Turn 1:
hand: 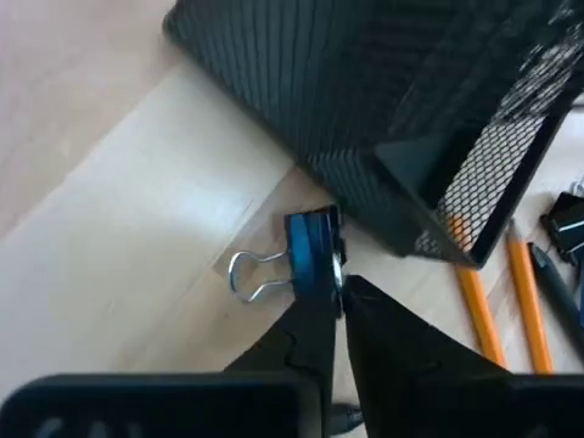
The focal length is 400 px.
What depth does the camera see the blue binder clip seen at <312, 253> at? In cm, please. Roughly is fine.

12 cm

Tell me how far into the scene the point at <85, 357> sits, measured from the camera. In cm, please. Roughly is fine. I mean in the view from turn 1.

10 cm

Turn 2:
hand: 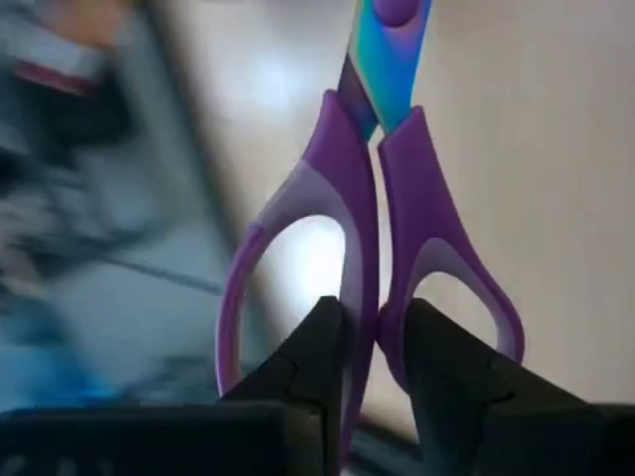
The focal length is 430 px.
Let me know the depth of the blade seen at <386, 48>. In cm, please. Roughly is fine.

9 cm

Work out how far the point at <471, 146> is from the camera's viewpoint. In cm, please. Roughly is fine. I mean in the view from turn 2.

20 cm

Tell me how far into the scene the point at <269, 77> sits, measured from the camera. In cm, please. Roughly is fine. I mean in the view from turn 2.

28 cm

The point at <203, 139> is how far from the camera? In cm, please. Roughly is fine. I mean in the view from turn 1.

11 cm

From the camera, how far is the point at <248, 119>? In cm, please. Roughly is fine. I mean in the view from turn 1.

12 cm

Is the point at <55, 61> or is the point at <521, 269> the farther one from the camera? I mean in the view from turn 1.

the point at <521, 269>

